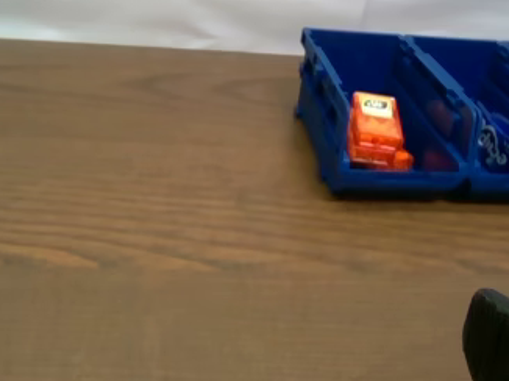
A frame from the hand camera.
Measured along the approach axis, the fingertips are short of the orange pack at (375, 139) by 29 cm.
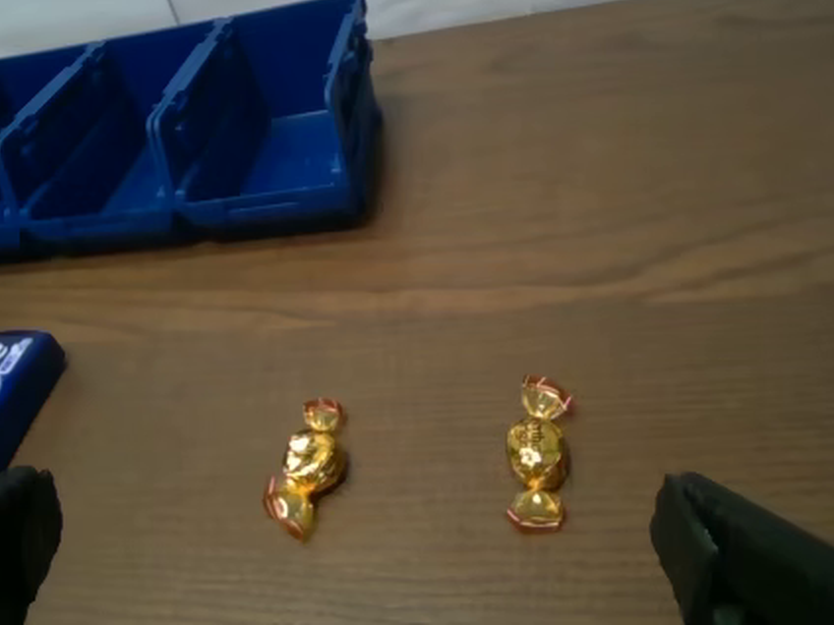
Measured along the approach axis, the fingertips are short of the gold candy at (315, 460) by 11 cm.
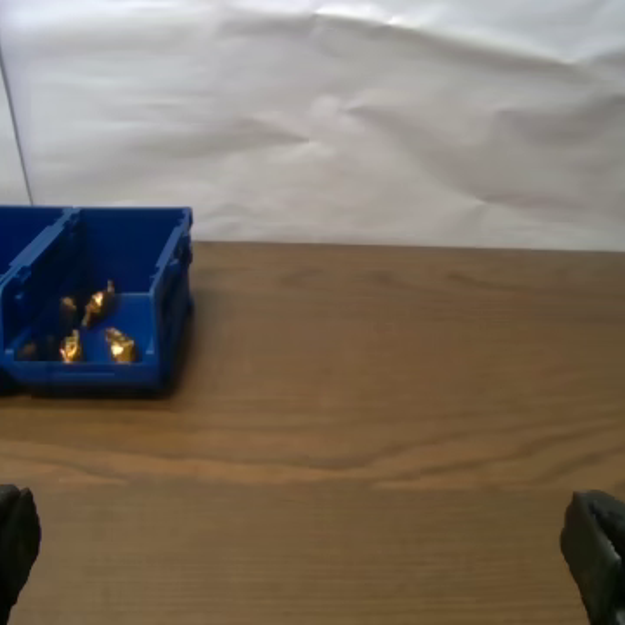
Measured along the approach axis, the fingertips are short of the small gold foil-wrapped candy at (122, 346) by 28 cm.
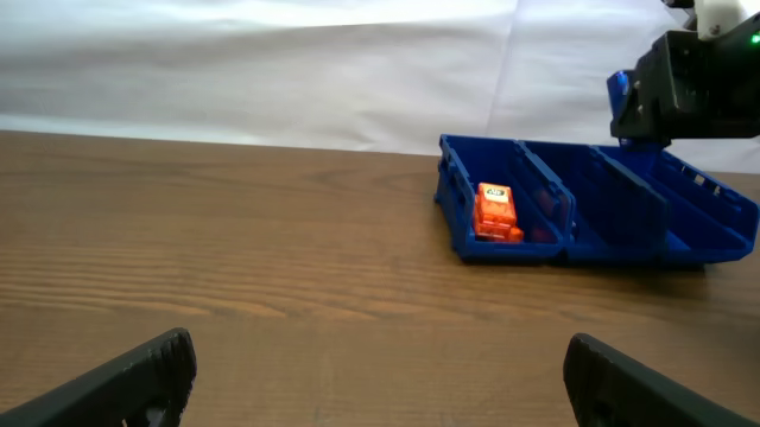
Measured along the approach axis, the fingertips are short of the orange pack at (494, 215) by 30 cm.
